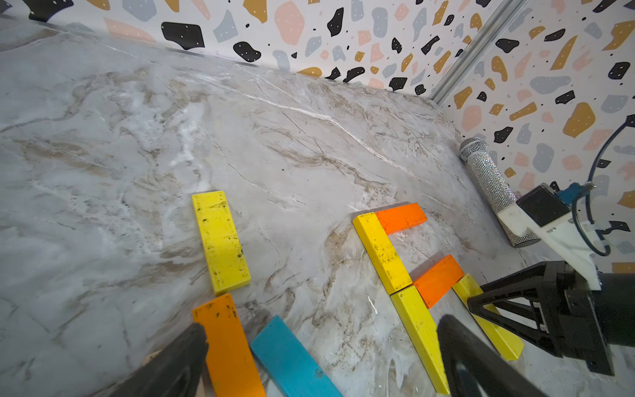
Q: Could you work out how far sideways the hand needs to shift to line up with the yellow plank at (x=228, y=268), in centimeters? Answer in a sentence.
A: Measured sideways from the fingers, the position of the yellow plank at (x=228, y=268) is 7.1 cm to the left.
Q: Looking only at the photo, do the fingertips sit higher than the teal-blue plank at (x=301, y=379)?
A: Yes.
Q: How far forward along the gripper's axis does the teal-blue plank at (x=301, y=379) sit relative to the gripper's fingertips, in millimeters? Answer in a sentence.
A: Only counting the approach direction, the teal-blue plank at (x=301, y=379) is forward of the fingertip plane by 30 mm.
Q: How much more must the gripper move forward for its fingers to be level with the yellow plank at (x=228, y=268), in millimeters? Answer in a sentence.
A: The yellow plank at (x=228, y=268) lies ahead of the gripper tips, along the gripper axis, by 82 mm.
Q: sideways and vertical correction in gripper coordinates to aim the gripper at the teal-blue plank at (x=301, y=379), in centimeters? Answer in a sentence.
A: To center the teal-blue plank at (x=301, y=379) on the tool axis, the gripper moves 0.9 cm to the left and 9.3 cm down.
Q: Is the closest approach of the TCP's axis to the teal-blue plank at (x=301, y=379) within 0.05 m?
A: No
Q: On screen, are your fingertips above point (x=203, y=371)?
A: Yes.
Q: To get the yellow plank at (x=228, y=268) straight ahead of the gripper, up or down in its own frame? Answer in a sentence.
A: For pointing at the yellow plank at (x=228, y=268), the required vertical shift in the end effector's frame is down.
